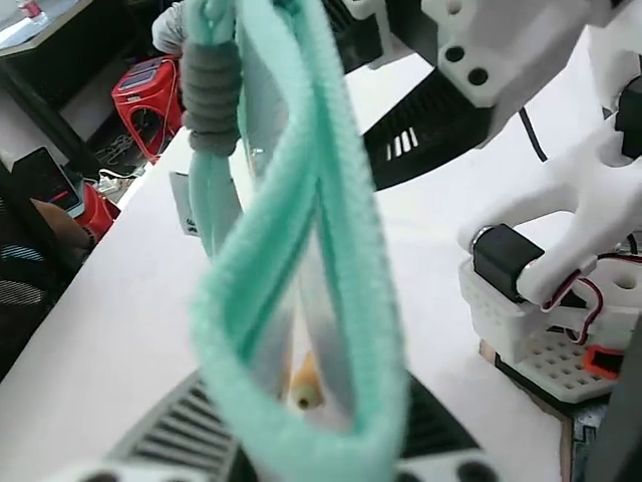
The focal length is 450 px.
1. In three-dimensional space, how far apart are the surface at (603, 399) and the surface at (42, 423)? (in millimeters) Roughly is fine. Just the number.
543
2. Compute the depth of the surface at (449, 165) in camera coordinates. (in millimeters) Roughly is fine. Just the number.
468
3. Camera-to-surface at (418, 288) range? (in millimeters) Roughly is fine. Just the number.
395
